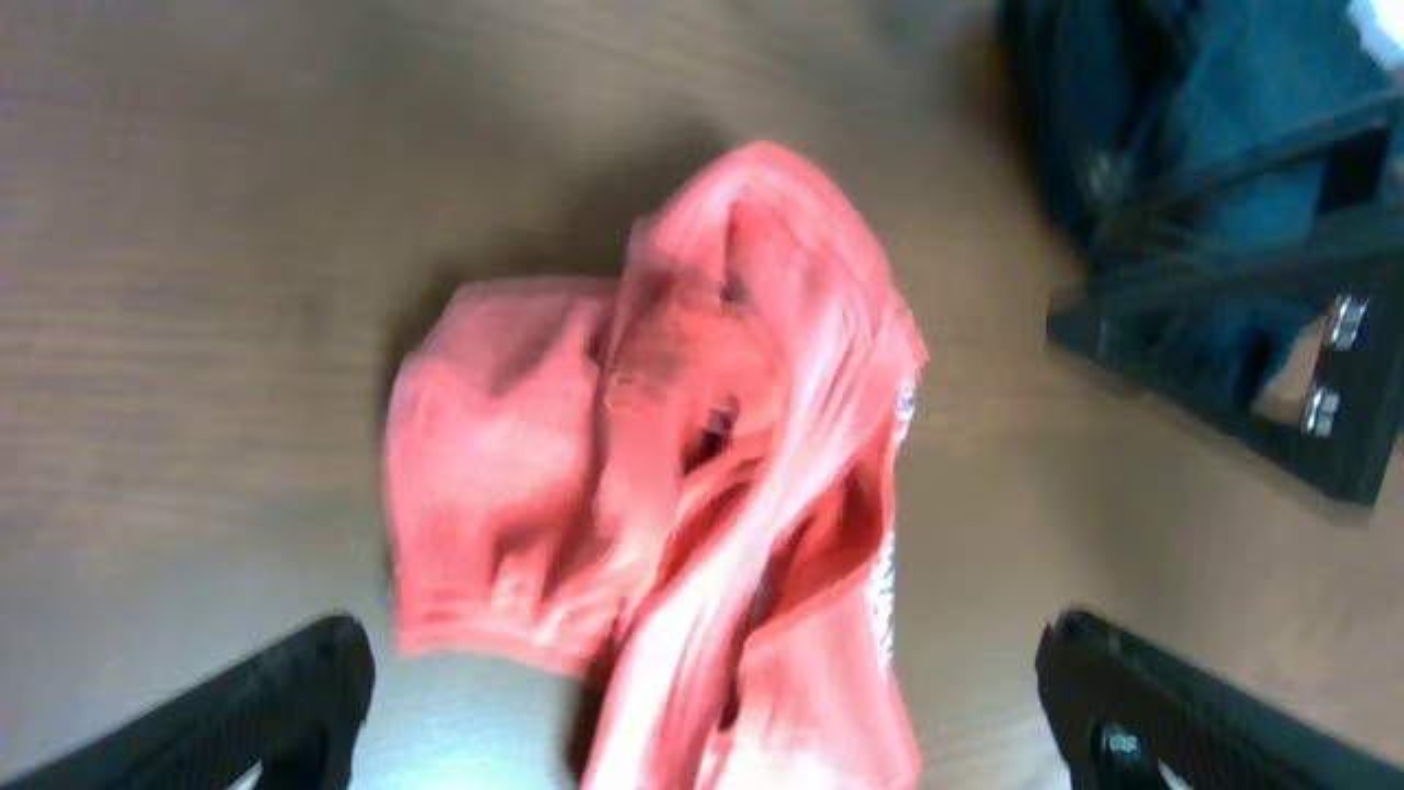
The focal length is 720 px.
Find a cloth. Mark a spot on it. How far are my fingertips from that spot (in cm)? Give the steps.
Where the fingertips would meet: at (701, 648), depth ≈ 9.5 cm
Cloth: at (646, 426), depth ≈ 24.1 cm
Forward = object depth − fingertip depth = 24.1 − 9.5 = 14.6 cm
Right of the fingertips ≈ -2.0 cm
Down from the fingertips ≈ -2.3 cm
Total distance = √(forward² + right² + down²) = √(14.6² + (-2.0)² + (-2.3)²) = 14.9 cm
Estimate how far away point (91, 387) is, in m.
0.231
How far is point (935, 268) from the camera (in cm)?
40.7
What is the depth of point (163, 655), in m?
0.232
